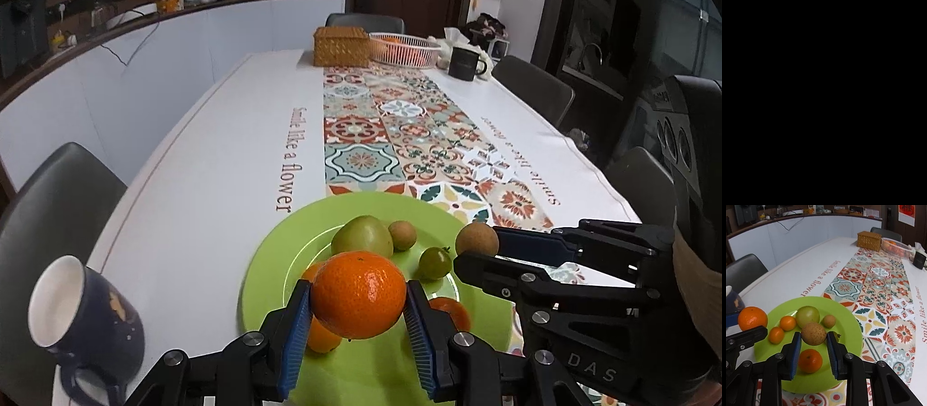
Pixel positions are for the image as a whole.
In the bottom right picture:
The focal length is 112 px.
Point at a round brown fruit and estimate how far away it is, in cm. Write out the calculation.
Position in the image: (813, 333)
Endpoints: (801, 331), (826, 336)
Span in pixels = √((826 − 801)² + (336 − 331)²) = 25 px
True span ≈ 2.6 cm
Depth = focal length × true span / span in pixels = 112 × 2.6 / 25 = 11.6 cm
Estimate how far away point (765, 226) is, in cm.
75.0
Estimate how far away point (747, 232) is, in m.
0.647
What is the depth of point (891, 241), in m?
0.588
